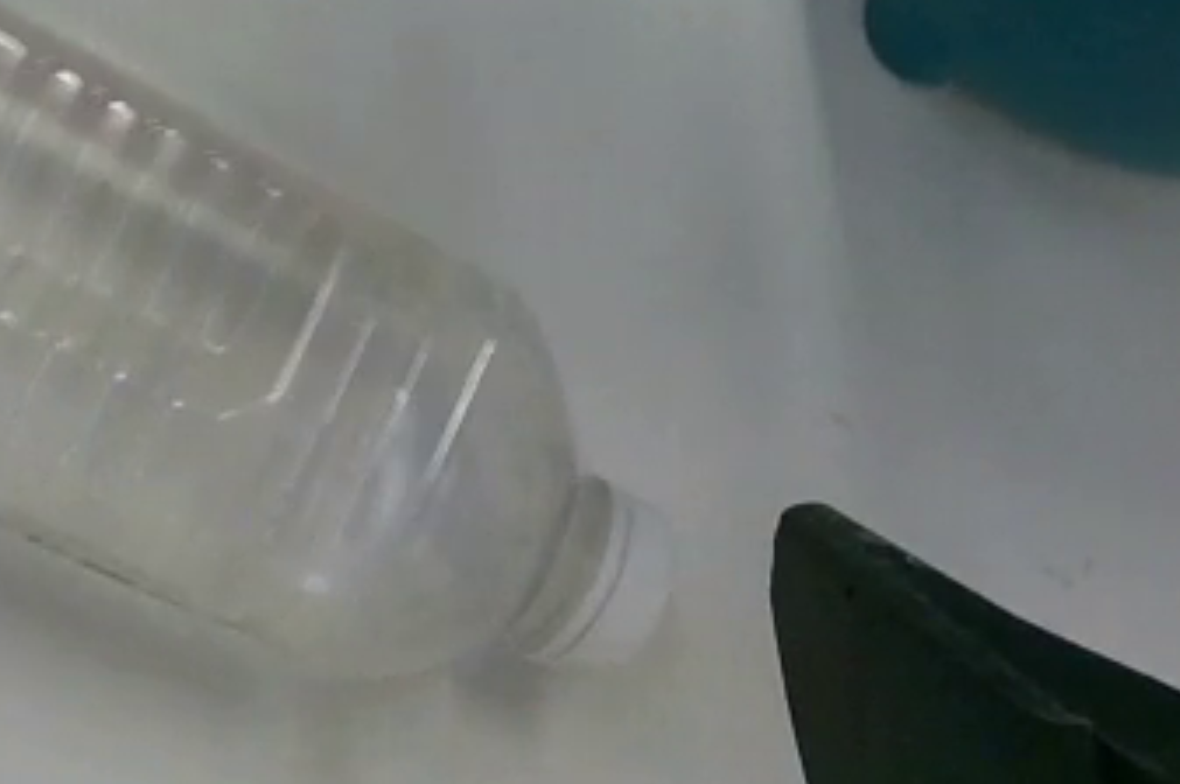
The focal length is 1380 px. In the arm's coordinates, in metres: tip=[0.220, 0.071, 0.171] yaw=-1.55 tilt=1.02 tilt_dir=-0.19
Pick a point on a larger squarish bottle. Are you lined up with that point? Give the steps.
Larger squarish bottle: at (8, 264)
Where the gripper would land if lowered straight down: (215, 523)
Error right in the picture: about -0.036 m
Error up in the picture: about 0.044 m
Picture right, in the arm's axes = (cos(yaw), sin(yaw)) = (cos(-1.55), sin(-1.55)) = (0.021, -1.000)
Picture up, in the arm's axes = (-sin(yaw), cos(yaw)) = (1.000, 0.021)
Move = error right * picture right + error up * picture up = -0.036 * (0.021, -1.000) + 0.044 * (1.000, 0.021) = (0.043, 0.037) m
Goal = tip + move = (0.220, 0.071) + (0.043, 0.037) = (0.263, 0.108) m
Length of the move = sqrt(0.043^2 + 0.037^2) = 0.057 m
Lined up (within 0.02 m)? 0.057 >= 0.02, so no
